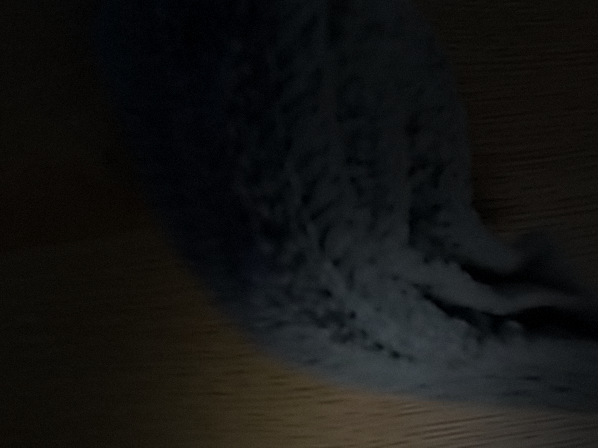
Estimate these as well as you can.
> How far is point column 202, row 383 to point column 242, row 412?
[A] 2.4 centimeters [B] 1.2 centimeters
[B] 1.2 centimeters
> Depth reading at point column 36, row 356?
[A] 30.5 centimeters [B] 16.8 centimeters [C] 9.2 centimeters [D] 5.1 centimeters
[B] 16.8 centimeters
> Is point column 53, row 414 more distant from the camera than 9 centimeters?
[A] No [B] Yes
[B] Yes
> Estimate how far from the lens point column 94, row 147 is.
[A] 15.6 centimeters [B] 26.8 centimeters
[A] 15.6 centimeters
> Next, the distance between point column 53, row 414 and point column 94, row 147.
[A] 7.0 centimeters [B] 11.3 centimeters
[A] 7.0 centimeters
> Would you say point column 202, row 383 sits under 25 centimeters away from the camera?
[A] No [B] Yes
[B] Yes
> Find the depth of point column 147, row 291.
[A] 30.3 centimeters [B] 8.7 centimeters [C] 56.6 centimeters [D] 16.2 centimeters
[D] 16.2 centimeters
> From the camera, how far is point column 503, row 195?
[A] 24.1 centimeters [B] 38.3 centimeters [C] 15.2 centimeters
[C] 15.2 centimeters
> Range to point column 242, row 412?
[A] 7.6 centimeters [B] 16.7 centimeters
[B] 16.7 centimeters
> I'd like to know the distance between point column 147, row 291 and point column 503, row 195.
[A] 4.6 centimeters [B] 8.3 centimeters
[B] 8.3 centimeters
